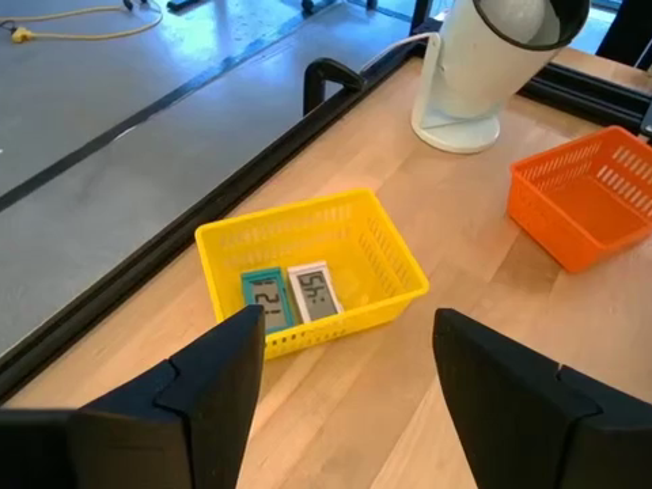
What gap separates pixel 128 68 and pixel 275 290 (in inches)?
85.02

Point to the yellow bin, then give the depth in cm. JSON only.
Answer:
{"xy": [363, 270], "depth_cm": 39.6}

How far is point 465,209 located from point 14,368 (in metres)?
0.42

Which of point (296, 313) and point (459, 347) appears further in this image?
point (296, 313)

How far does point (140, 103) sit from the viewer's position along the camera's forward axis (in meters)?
1.92

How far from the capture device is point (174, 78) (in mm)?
2060

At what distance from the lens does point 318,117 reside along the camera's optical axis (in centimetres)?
51.6

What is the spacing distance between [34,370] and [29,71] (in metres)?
2.29

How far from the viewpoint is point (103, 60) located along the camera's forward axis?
83.64 inches

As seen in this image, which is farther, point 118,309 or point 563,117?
point 563,117

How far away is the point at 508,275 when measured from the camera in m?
0.41

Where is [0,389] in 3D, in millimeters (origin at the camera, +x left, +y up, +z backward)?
(231, -103, -298)

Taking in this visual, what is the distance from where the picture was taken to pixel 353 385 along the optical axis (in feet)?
1.09

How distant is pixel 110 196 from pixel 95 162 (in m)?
0.21

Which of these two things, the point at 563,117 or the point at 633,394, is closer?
the point at 633,394

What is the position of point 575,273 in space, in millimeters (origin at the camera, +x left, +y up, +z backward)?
(-229, -27, -412)

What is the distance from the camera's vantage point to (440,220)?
0.44m

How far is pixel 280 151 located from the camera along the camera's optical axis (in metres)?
0.47
